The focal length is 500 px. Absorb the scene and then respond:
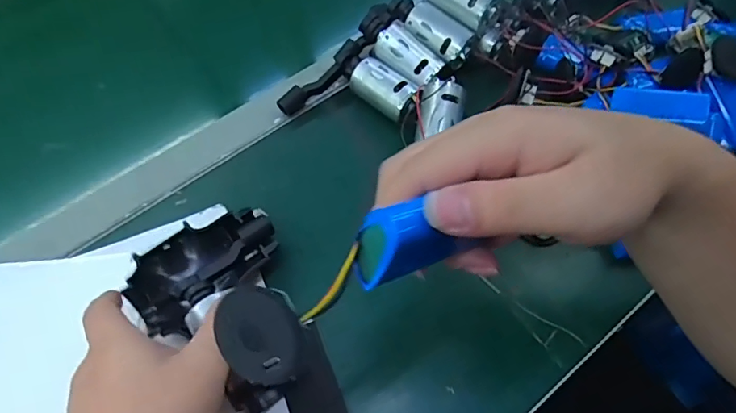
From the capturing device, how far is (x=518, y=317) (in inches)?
13.95

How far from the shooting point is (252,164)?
422 mm

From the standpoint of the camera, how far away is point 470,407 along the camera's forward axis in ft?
1.090

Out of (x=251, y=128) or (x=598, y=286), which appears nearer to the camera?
(x=598, y=286)

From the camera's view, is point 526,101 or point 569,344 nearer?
point 569,344

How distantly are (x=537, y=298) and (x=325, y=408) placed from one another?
0.547ft

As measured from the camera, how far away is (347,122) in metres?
0.440

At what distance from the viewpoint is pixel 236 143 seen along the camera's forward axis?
0.432 m

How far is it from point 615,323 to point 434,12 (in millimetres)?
288

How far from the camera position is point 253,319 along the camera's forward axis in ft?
0.613

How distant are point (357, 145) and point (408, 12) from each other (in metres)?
0.128

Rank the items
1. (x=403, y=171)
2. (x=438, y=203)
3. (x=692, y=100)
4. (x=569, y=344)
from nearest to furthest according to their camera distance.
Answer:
(x=438, y=203) → (x=403, y=171) → (x=569, y=344) → (x=692, y=100)

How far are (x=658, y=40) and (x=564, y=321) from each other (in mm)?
276

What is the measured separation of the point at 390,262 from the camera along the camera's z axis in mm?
185

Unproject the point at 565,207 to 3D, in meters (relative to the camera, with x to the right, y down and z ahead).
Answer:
(0.075, 0.000, 0.190)

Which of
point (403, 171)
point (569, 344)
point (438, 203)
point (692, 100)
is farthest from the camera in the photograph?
point (692, 100)

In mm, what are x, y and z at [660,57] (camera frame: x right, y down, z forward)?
(261, -133, 446)

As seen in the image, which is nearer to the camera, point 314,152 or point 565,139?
point 565,139

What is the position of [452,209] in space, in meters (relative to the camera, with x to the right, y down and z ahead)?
(0.031, 0.001, 0.186)

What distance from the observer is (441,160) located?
202mm

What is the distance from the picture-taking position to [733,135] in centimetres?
40.9

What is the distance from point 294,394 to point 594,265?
0.227m

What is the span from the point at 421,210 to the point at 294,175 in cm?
24.8
